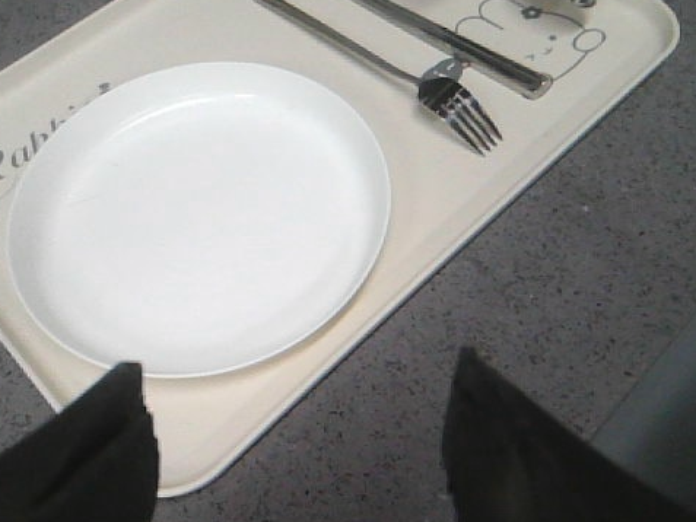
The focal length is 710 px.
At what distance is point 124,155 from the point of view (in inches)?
14.80

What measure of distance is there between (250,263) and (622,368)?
169 mm

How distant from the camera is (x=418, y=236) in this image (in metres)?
0.345

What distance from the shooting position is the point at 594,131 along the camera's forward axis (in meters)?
0.376

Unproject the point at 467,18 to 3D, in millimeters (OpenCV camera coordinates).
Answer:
(69, -142, 422)

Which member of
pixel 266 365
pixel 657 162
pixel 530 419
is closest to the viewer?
pixel 530 419

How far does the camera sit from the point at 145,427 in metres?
0.104

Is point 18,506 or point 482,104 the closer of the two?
point 18,506

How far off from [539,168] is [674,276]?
78 millimetres

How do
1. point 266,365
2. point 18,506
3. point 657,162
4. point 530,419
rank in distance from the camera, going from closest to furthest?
point 18,506
point 530,419
point 266,365
point 657,162

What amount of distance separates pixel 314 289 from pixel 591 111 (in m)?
0.176

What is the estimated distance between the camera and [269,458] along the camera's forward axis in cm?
29.3

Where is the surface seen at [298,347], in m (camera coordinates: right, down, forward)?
(-0.022, 0.038, 0.315)

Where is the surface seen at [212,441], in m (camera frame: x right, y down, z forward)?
(-0.057, 0.075, 0.297)

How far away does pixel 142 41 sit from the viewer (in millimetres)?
425

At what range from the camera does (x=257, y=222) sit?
1.150 feet

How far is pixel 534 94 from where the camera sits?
38.8 centimetres

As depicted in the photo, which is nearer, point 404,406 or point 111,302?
point 404,406

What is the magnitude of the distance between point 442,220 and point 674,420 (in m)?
0.129

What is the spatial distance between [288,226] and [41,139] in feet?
0.508

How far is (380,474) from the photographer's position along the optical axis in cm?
28.8

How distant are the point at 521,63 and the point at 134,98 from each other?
21.3 centimetres

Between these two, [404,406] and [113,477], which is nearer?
[113,477]
